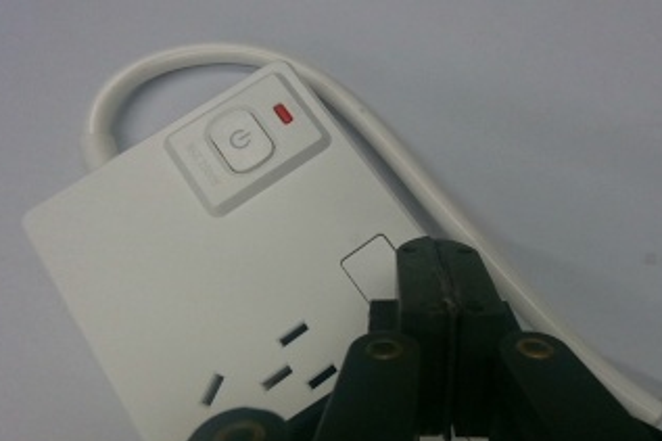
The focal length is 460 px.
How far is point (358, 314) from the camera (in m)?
0.113
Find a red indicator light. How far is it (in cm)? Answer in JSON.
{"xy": [282, 111], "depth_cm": 12.5}
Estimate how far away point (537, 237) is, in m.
0.144
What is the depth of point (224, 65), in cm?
15.8
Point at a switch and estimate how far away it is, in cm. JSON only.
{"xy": [239, 138], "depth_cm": 12.3}
